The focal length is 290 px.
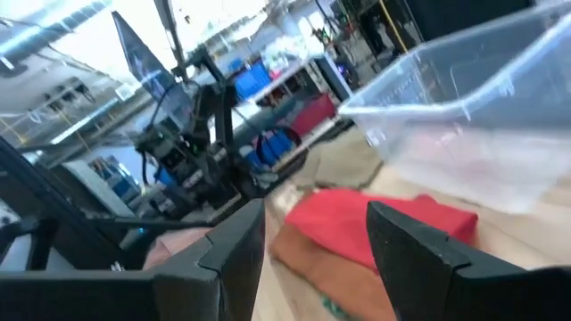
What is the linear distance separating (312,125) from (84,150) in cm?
384.8

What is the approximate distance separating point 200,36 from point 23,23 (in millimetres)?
2057

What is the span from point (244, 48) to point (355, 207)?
4681 mm

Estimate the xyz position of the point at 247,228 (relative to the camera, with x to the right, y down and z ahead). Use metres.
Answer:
(-0.011, 0.018, 0.079)

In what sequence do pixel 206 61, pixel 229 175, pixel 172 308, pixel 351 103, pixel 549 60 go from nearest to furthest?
pixel 172 308 < pixel 549 60 < pixel 351 103 < pixel 229 175 < pixel 206 61

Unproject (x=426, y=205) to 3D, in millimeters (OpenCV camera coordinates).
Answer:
(160, 51, 336)

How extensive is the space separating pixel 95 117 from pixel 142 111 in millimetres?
697

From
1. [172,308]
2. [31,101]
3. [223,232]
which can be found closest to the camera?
[172,308]

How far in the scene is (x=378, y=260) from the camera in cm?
9.4

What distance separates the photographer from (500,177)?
0.293m

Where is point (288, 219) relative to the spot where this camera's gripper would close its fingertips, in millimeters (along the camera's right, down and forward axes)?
(-12, 67, 317)

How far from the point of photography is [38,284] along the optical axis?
0.114 ft

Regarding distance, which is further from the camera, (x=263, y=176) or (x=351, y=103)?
(x=263, y=176)

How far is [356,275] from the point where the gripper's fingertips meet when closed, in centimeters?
22.2

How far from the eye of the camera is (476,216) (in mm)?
296

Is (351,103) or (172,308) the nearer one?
(172,308)

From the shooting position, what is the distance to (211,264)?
0.060 m

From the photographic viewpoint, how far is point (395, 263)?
8.3cm

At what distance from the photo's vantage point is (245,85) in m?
2.597

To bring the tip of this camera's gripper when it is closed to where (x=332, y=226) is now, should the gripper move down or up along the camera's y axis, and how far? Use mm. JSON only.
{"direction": "down", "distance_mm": 66}

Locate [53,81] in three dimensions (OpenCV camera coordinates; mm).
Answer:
(-3490, -1191, 4234)

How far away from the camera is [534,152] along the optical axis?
12.00 inches

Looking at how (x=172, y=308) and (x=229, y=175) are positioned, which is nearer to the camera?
(x=172, y=308)

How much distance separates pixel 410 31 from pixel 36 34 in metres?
4.614

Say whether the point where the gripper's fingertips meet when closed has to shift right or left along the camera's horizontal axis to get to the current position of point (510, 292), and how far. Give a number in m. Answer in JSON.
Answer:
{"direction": "right", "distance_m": 0.025}

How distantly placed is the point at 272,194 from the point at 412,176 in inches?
16.00

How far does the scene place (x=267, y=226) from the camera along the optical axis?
0.624 meters
